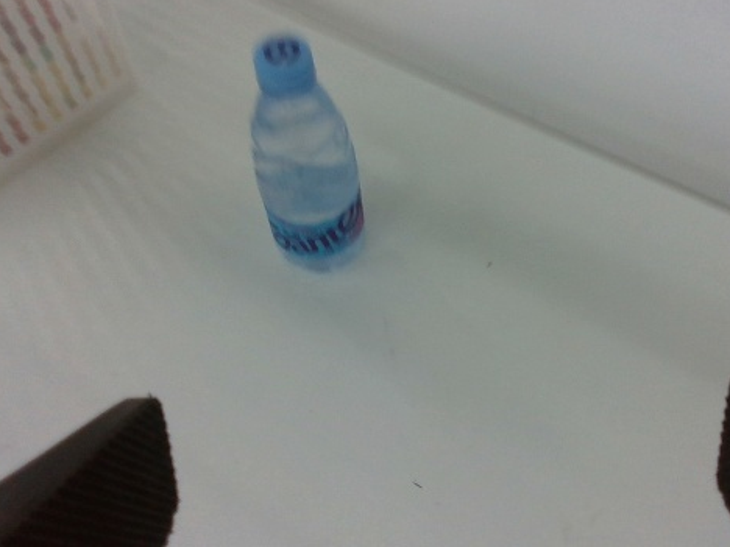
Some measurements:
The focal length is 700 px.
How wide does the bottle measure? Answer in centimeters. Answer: Roughly 6.2 centimeters
